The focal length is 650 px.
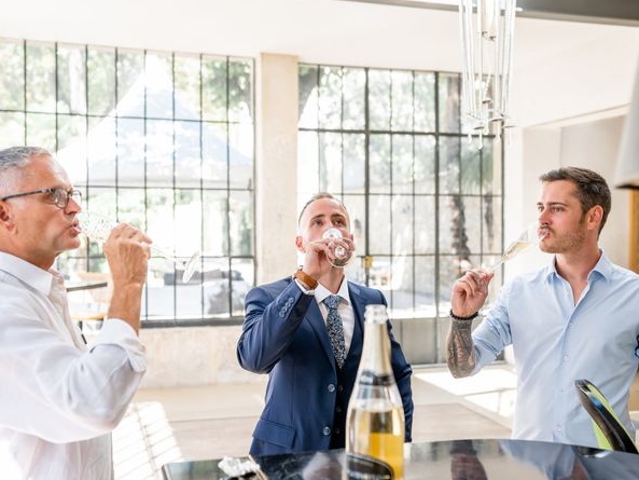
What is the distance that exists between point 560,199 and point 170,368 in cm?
493

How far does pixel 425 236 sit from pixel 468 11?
546cm

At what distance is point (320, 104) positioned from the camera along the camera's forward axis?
6.92 metres

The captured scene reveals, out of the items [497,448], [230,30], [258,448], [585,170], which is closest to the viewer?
[497,448]

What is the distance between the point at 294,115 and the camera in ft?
21.3

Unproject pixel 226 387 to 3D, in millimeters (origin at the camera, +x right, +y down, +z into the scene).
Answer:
(-900, 1435, 6287)

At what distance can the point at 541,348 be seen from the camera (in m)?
2.05

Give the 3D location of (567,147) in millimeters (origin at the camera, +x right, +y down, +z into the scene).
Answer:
(2851, -1066, 7379)

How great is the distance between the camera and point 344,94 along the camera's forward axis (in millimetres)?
6970

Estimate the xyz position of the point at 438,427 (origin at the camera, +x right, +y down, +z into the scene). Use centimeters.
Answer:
(90, 142, 487)

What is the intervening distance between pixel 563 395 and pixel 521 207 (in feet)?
18.0

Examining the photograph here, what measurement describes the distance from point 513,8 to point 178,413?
4.38m

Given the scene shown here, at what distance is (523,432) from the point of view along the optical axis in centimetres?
203

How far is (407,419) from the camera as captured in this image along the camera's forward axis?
72.4 inches

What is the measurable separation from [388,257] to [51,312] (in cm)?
589

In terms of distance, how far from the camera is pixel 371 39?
5981 mm

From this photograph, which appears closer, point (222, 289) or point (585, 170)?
point (585, 170)

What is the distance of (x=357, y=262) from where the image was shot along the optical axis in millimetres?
6996

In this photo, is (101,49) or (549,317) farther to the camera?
(101,49)

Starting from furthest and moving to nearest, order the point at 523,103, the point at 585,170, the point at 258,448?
the point at 523,103
the point at 585,170
the point at 258,448

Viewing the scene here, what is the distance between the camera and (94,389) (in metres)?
1.15

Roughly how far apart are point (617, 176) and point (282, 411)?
4.46 ft

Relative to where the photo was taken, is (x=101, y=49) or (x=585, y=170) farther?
(x=101, y=49)
